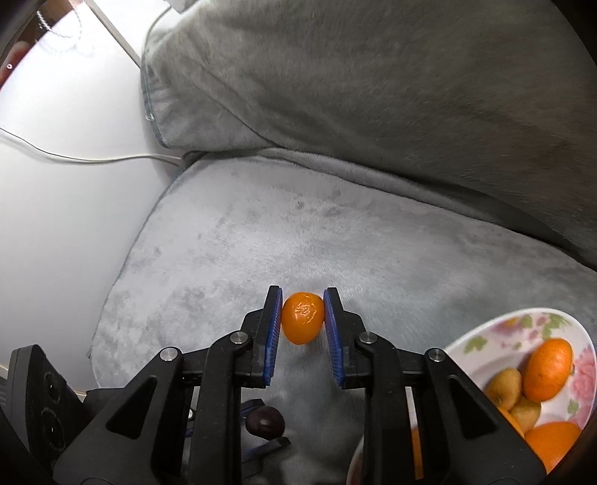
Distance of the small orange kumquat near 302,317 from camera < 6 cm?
no

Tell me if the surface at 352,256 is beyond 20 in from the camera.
no

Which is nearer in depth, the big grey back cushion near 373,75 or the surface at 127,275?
big grey back cushion near 373,75

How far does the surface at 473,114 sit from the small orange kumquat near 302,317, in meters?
0.140

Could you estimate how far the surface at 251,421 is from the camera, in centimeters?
9.7

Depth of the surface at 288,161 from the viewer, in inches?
9.6

